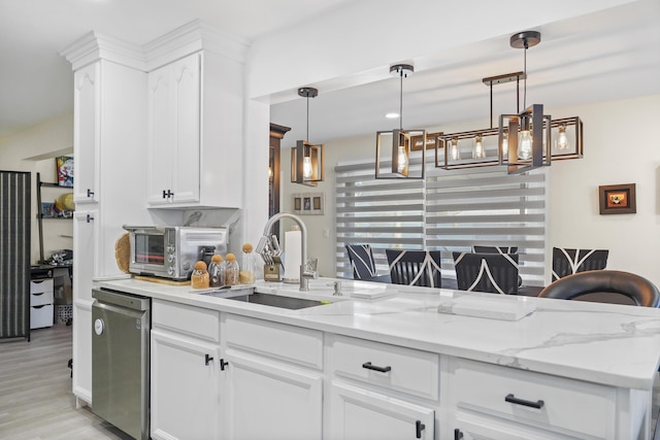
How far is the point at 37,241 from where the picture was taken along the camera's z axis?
634 centimetres

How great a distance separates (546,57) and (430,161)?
232 cm

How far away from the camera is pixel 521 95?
13.6 ft

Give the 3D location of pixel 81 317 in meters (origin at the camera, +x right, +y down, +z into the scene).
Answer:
(-1.65, 0.65, 3.08)

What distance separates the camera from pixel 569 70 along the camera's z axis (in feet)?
11.5

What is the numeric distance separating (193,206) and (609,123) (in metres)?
3.87

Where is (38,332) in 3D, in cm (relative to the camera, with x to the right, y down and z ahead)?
(-342, 132, 541)

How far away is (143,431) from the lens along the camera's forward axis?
2.43 meters

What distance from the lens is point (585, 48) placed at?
306 cm

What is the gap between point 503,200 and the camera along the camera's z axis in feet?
16.4

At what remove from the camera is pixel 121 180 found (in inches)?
119

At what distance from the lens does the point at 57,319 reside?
6082 mm

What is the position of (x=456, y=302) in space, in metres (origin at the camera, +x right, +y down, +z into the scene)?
(0.51, 0.34, 1.88)

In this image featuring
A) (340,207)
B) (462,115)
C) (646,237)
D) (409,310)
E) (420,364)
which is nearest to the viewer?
(420,364)

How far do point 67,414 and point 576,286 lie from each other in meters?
3.13

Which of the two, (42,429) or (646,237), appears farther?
(646,237)

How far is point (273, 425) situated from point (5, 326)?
4.49 metres

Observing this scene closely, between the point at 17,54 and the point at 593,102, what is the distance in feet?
15.8

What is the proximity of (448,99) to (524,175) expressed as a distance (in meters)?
1.26

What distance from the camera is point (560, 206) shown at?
463cm

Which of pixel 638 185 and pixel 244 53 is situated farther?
pixel 638 185

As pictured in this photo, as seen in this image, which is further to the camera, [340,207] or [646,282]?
[340,207]

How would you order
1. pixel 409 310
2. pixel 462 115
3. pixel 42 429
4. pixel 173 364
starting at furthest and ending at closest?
pixel 462 115, pixel 42 429, pixel 173 364, pixel 409 310
